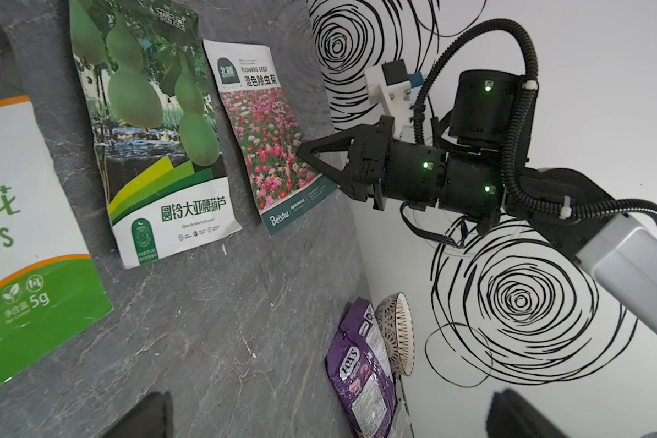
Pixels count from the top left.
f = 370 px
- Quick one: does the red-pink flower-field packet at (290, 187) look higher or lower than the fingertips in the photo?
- Higher.
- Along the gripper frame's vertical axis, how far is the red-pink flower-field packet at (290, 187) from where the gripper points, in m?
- 0.089 metres down.
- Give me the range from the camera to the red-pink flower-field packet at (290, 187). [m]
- Roughly 0.393 metres.
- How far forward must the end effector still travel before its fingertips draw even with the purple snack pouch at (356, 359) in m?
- Roughly 0.264 metres.
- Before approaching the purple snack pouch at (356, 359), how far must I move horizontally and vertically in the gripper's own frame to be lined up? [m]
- 0.036 metres to the right, then 0.305 metres down.
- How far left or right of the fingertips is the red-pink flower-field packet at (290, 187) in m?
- 0.040 metres to the left.
